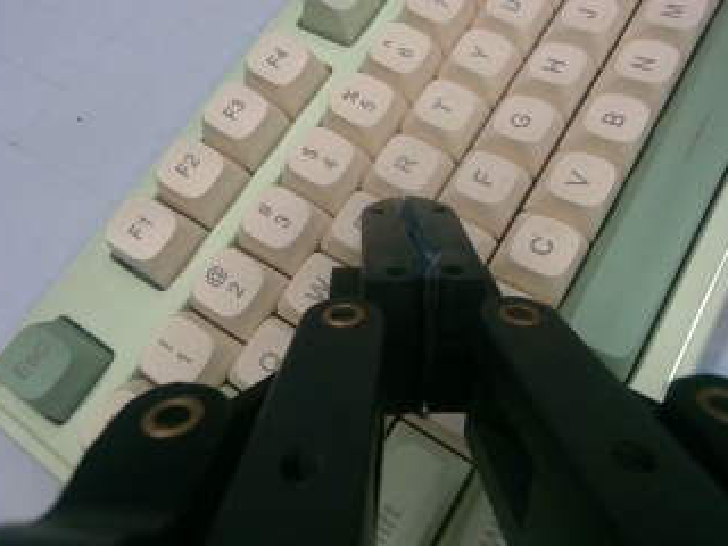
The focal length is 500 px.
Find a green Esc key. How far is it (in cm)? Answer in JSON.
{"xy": [51, 365], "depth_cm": 10.9}
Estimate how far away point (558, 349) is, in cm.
6.8
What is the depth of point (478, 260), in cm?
8.4
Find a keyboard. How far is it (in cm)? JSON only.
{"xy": [588, 119], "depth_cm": 11.8}
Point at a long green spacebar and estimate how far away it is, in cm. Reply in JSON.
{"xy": [640, 249], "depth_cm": 10.6}
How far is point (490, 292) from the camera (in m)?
0.082
